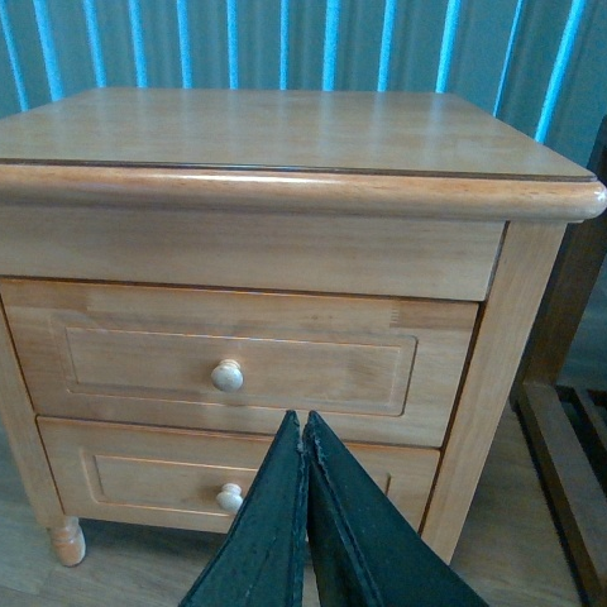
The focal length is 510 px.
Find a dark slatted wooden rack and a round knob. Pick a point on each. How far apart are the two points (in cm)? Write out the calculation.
Dark slatted wooden rack: at (589, 457), depth ≈ 72.3 cm
Round knob: at (225, 374), depth ≈ 39.5 cm
Difference across the image ≈ 53.8 cm
Depth difference = 72.3 − 39.5 = 32.8 cm
Total distance = √(difference across the image² + depth difference²) = √(53.8² + 32.8²) = 63.0 cm
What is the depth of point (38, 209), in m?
0.353
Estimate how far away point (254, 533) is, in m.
0.066
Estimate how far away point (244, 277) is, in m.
0.366
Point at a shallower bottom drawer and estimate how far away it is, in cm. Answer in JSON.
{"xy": [161, 481], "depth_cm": 50.3}
